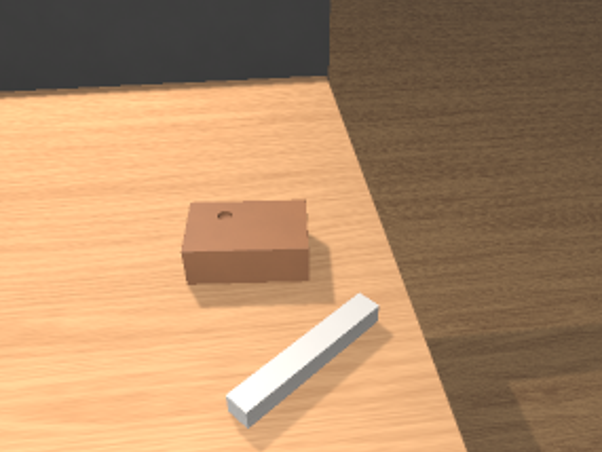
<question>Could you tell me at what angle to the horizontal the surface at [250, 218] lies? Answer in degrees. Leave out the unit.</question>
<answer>0</answer>
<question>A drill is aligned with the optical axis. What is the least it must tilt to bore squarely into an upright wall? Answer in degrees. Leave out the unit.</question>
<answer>38</answer>
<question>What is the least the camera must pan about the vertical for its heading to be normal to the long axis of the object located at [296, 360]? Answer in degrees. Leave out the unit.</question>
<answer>45</answer>
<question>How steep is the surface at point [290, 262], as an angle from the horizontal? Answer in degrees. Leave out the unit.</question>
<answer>90</answer>
